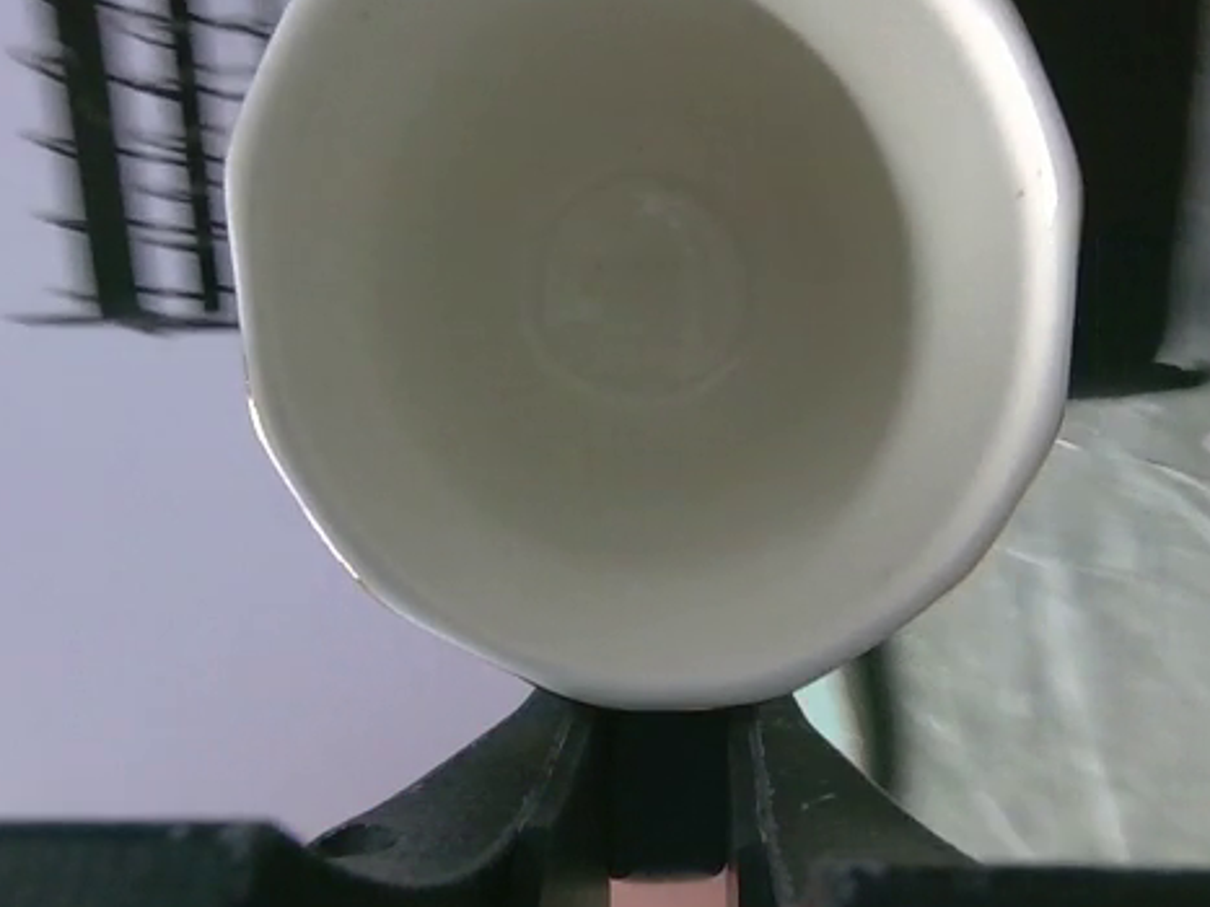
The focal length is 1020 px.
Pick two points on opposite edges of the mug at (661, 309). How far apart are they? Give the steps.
True size ≈ 7.7 cm
Endpoints: (239, 309), (1071, 309)
Apparent size = 1071 − 239 = 832 px
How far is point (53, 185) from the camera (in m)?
0.51
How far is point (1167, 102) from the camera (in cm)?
18.4
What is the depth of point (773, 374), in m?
0.12
